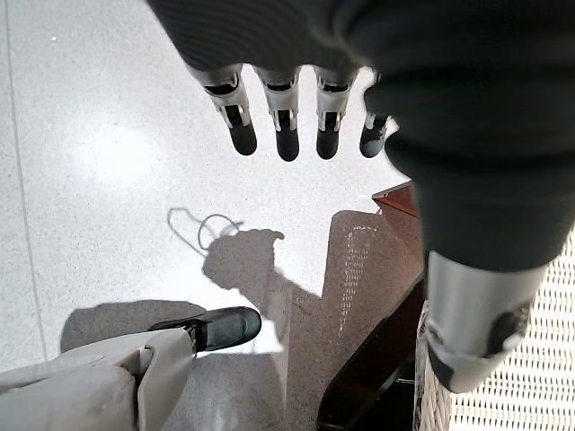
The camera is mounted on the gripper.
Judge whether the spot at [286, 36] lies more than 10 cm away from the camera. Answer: No.
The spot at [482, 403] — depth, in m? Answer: 0.293 m.
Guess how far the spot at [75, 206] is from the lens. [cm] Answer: 48.8 cm.
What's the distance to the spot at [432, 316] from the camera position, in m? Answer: 0.083 m.
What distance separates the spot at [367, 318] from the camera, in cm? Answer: 58.5 cm.
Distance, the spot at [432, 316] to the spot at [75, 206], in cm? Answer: 58.6 cm.
